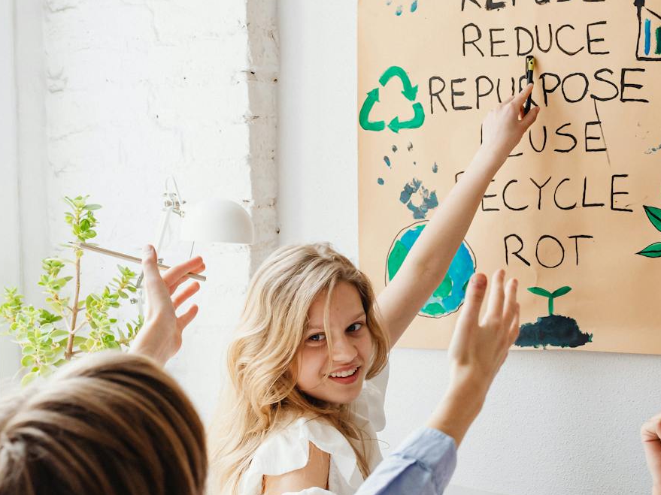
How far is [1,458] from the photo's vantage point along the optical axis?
0.72m

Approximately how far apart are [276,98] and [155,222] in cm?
39

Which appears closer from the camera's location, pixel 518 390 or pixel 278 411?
pixel 278 411

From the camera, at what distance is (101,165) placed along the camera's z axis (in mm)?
2331

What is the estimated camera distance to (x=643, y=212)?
74.1 inches

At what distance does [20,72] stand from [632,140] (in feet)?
4.53

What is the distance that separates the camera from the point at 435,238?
1.90 metres

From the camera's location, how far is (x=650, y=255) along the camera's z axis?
1.88 m

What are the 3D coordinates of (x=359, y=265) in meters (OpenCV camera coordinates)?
(0.06, 0.04, 2.13)

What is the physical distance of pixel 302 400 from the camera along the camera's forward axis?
1.60 meters

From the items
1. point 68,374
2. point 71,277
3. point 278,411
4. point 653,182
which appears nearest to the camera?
point 68,374

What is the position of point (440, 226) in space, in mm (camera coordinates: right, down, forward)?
(209, -39, 1898)

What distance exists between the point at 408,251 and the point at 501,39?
47 cm

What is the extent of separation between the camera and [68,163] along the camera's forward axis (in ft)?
7.77

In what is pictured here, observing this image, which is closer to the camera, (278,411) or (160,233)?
(278,411)

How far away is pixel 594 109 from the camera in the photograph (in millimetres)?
1920

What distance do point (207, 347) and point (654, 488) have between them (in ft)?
3.49

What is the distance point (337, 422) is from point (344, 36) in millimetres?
930

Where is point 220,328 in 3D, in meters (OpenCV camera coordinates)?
(-0.24, 0.18, 2.19)

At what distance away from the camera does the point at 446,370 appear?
6.86 feet

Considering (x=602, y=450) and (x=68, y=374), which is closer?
(x=68, y=374)

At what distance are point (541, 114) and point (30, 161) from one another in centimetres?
118

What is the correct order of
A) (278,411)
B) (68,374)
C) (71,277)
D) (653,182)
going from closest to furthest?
(68,374)
(278,411)
(653,182)
(71,277)
